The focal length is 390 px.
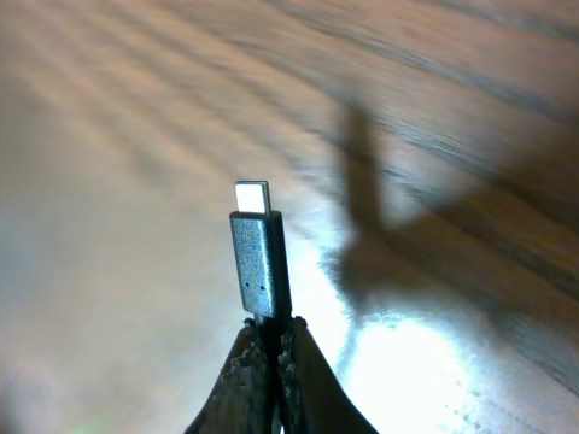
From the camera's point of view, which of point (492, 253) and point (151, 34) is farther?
point (151, 34)

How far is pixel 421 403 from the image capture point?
0.104m

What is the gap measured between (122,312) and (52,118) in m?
0.091

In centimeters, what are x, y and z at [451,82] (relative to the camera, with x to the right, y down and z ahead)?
(3.3, -2.7, 8.2)

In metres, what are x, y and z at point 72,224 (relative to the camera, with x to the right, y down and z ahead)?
(-0.102, 0.004, 0.177)

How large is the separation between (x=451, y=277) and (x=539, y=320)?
1.8cm

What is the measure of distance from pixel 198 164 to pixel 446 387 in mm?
94

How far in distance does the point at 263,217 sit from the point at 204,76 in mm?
55

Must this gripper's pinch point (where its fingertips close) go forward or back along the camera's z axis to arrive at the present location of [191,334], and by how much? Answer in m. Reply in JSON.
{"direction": "forward", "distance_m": 0.055}

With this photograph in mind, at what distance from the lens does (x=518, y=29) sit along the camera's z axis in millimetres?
74

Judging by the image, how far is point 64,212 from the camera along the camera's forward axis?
0.178m

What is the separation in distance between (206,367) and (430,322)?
0.090 m

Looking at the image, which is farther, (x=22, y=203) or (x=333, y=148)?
(x=22, y=203)

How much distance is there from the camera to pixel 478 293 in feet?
0.295

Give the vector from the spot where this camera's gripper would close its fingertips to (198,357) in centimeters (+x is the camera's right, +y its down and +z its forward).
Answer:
(-2.9, 2.1, 5.6)

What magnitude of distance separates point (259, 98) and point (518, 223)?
6.8 centimetres

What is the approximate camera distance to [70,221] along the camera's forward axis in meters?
0.177

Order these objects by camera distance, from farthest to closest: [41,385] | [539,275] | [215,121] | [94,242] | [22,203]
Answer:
[41,385], [22,203], [94,242], [215,121], [539,275]

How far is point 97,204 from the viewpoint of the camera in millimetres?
161

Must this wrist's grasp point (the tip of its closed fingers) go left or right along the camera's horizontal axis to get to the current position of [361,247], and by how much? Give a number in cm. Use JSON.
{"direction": "right", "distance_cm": 2.5}

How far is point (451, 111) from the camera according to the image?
3.27 inches

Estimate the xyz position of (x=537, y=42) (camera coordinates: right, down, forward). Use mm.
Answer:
(45, -31, 73)

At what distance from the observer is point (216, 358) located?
0.476 ft

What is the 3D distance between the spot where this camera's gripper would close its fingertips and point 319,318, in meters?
0.026

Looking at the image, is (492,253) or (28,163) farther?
(28,163)

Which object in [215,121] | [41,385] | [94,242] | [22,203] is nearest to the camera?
[215,121]

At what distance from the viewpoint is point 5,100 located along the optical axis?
181 millimetres
